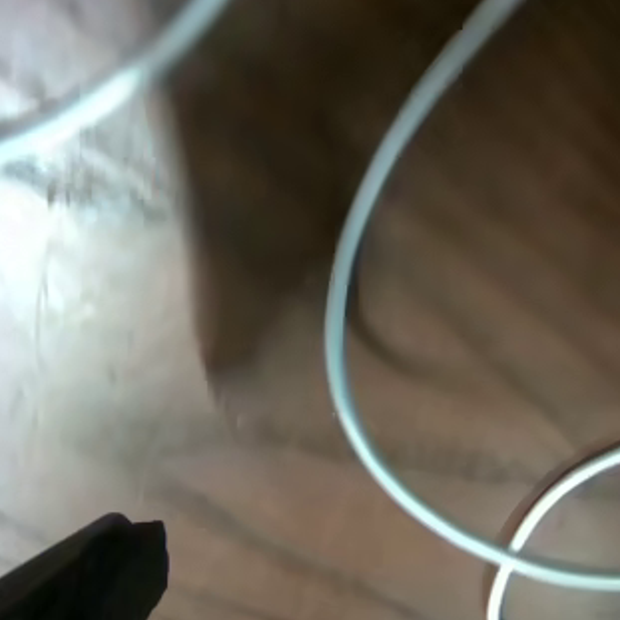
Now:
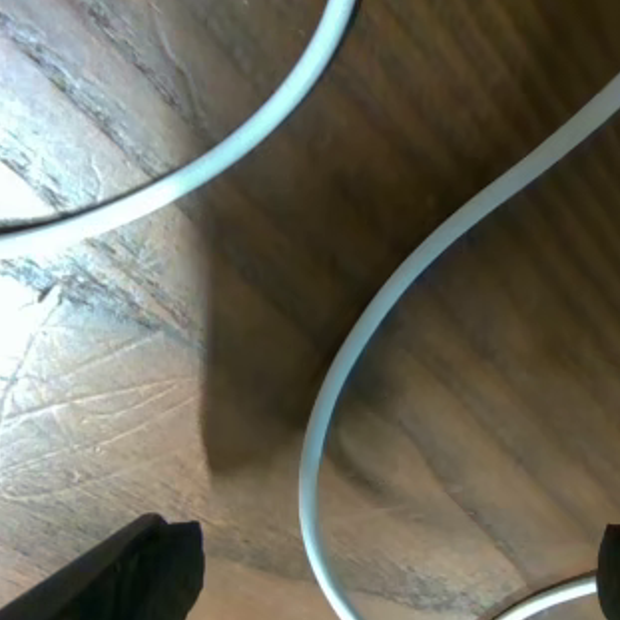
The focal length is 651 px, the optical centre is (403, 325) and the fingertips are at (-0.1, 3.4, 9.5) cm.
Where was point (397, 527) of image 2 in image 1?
[436, 402]
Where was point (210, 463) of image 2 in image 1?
[237, 350]
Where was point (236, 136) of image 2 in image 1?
[188, 9]
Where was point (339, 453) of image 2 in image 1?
[365, 329]
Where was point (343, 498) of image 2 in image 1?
[376, 378]
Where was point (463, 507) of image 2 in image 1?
[501, 376]
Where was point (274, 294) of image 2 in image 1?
[267, 164]
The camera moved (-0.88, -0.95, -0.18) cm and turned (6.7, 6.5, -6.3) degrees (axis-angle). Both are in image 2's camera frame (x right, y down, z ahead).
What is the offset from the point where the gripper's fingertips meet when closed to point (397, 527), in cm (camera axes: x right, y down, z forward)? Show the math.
In image 1: (436, 402)
Lens distortion: small
With the camera's turn undone = (436, 402) rotated by (-6.7, -6.5, 6.3) degrees = (349, 480)
Shift in x = 349 − 397 = -48 px
Pixels from centre = 349 − 403 = -54 px
Depth = (focal length × move right − pixels from centre × move ahead) / shift = (651 × (-0.88) − (-54) × (-0.18)) / (-48) = (-572.88 − 9.72) / (-48) = -582.6 / (-48) = 12.1 cm
Right of the camera = (x − centre x) × depth / focal length = (397 − 403) × 12.1 / 651 = -0.1 cm
Down from the camera = (y − centre y) × depth / focal length = (527 − 325) × 12.1 / 651 = 3.8 cm
Offset = (right, down, depth) − fingertips = (-0.1, 3.8, 12.1) − (-0.1, 3.4, 9.5) = (0.0, 0.4, 2.6) cm
Between the fingers? no
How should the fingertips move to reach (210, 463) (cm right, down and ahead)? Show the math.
In image 1: (237, 350)
Lens distortion: small
With the camera's turn undone = (237, 350) rotated by (-6.7, -6.5, 6.3) degrees = (147, 406)
Shift in x = 147 − 210 = -63 px
Pixels from centre = 147 − 403 = -256 px
Depth = (focal length × move right − pixels from centre × move ahead) / shift = (651 × (-0.88) − (-256) × (-0.18)) / (-63) = (-572.88 − 46.08) / (-63) = -618.96 / (-63) = 9.8 cm
Right of the camera = (x − centre x) × depth / focal length = (210 − 403) × 9.8 / 651 = -2.9 cm
Down from the camera = (y − centre y) × depth / focal length = (463 − 325) × 9.8 / 651 = 2.1 cm
Offset = (right, down, depth) − fingertips = (-2.9, 2.1, 9.8) − (-0.1, 3.4, 9.5) = (-2.8, -1.3, 0.3) cm
Between the fingers? maybe
